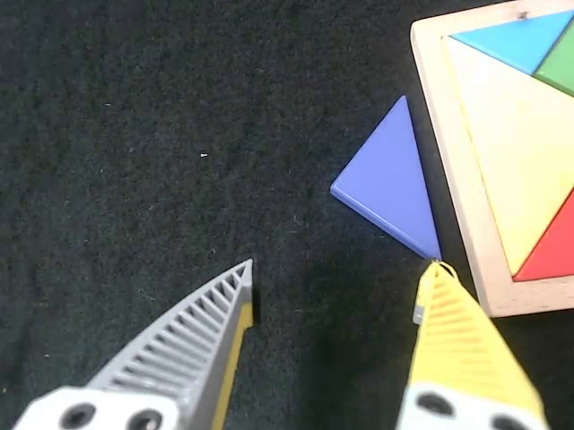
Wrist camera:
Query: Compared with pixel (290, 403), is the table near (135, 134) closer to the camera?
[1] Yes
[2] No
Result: 2
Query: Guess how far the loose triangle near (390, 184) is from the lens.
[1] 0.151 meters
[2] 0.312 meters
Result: 1
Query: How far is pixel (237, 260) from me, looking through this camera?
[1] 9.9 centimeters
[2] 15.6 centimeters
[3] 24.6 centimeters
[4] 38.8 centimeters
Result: 2
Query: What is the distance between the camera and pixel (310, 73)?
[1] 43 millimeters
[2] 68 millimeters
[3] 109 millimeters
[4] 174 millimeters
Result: 4
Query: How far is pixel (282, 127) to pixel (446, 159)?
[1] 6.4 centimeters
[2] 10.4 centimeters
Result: 1
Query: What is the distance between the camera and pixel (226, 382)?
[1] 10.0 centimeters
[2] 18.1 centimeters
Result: 1
